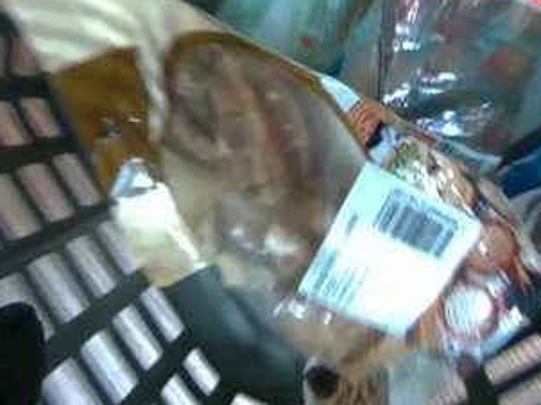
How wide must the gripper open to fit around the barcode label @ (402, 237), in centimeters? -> 4.2 cm
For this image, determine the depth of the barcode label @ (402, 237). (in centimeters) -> 19.0 cm
